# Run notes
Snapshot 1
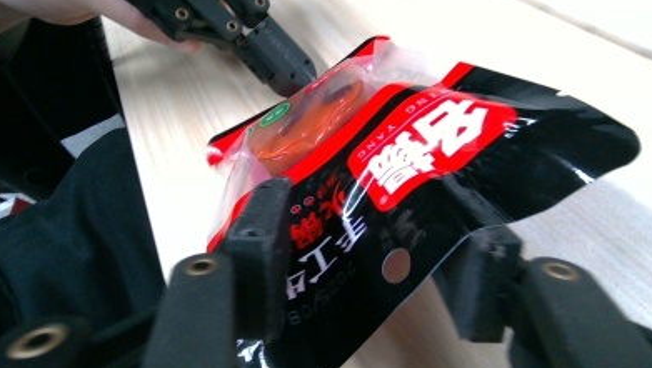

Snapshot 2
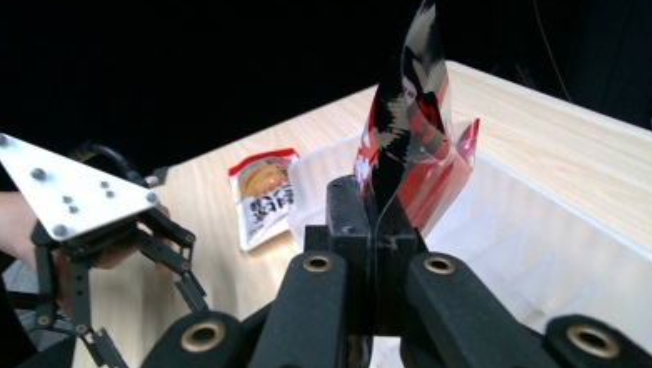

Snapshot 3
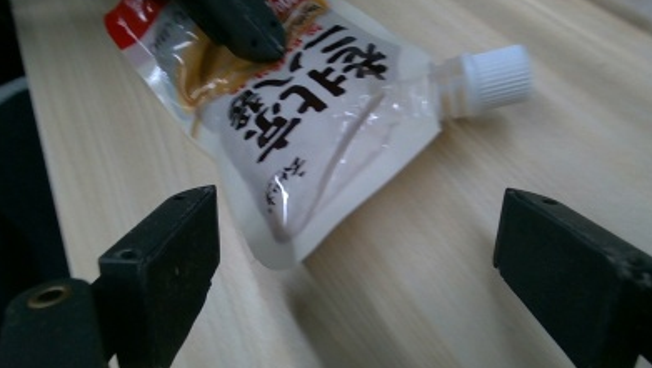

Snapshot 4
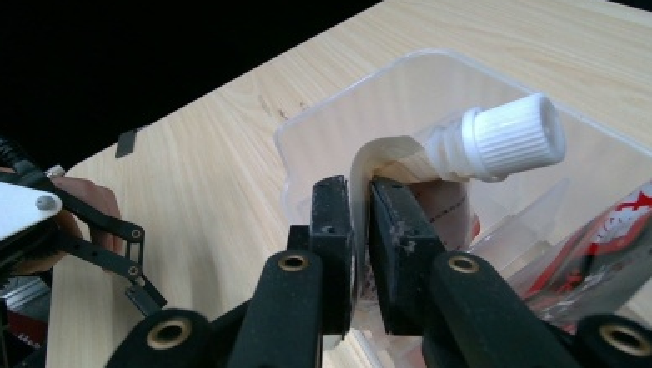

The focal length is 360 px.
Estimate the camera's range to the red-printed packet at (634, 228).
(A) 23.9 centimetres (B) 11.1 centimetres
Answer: (B) 11.1 centimetres
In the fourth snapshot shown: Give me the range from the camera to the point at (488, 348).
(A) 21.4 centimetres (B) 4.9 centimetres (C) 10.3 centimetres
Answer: (B) 4.9 centimetres
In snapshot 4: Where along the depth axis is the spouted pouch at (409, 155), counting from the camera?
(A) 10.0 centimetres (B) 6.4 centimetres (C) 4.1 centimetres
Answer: (A) 10.0 centimetres
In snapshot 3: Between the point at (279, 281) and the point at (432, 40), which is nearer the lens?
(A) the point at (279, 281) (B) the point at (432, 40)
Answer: (A) the point at (279, 281)
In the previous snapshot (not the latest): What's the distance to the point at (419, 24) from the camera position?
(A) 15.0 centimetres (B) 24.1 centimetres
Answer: (A) 15.0 centimetres
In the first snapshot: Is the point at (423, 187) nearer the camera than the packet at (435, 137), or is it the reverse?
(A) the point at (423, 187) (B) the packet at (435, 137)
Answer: (A) the point at (423, 187)
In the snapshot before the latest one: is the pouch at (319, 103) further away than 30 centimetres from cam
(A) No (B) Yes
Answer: (A) No
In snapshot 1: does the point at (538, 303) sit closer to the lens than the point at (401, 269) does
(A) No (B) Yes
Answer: (B) Yes
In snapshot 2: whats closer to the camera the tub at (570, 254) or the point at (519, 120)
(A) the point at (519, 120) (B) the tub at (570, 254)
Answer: (B) the tub at (570, 254)
